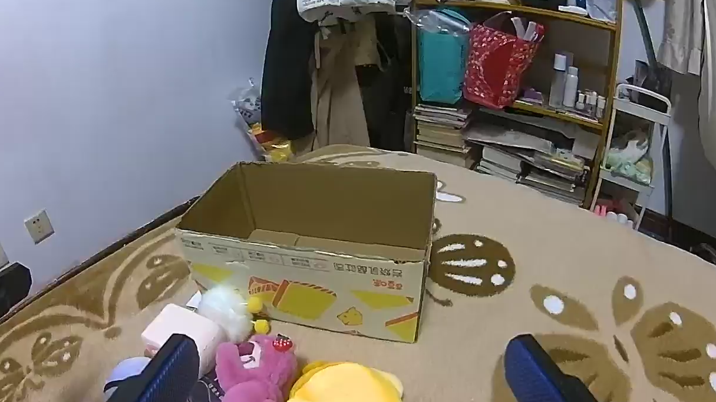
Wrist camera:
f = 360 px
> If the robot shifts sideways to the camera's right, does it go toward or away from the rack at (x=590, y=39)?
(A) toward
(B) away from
(A) toward
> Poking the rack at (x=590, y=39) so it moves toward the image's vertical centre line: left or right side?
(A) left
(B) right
(B) right
